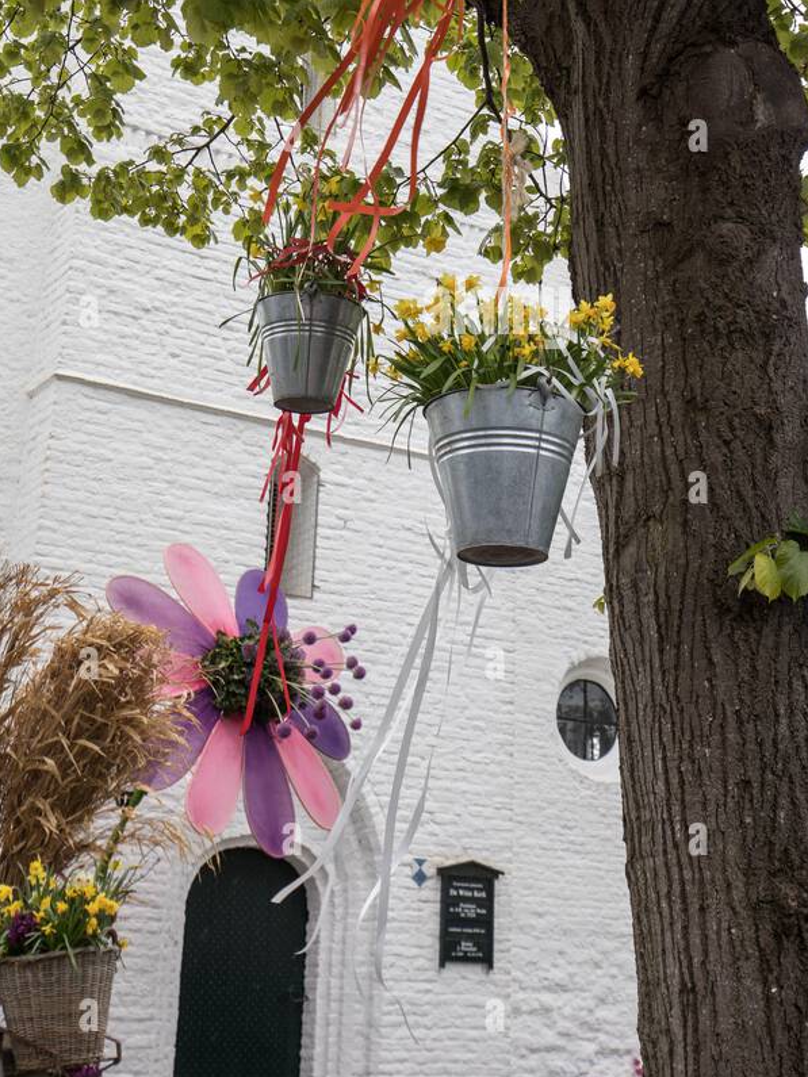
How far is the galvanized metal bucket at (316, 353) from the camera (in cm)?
404.3
